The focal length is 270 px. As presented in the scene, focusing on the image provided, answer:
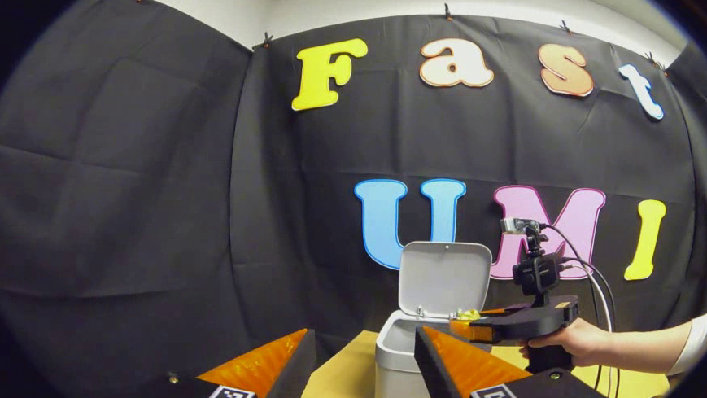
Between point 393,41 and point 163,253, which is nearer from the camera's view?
point 163,253

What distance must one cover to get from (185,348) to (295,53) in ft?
4.237

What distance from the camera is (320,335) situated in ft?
2.984

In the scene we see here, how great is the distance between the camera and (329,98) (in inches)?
32.84

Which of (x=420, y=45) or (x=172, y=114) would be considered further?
(x=420, y=45)

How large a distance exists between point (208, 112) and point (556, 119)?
113.3 cm

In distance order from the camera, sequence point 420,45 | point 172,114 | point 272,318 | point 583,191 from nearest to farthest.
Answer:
point 583,191 < point 172,114 < point 420,45 < point 272,318

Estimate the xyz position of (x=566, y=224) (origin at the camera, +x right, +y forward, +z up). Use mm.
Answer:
(605, 557, -71)

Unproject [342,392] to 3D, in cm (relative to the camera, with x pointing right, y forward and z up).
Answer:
(-3.7, 51.1, -58.0)

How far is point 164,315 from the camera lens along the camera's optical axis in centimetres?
56.0

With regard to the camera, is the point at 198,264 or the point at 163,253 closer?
the point at 163,253

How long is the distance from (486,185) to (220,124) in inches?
35.90

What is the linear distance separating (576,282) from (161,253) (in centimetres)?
125.5

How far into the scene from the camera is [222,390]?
0.202 feet

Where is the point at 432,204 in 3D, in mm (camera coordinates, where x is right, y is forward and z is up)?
(228, 727, -17)

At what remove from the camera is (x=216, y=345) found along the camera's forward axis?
68.3 centimetres

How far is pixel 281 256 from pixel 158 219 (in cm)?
46.0

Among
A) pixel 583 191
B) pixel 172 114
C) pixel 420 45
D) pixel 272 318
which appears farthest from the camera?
pixel 272 318

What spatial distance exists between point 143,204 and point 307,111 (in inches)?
25.21

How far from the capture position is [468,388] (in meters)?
0.069

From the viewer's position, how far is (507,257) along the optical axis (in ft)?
2.098

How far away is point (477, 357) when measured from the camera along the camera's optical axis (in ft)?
0.305

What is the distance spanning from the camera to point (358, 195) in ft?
2.610
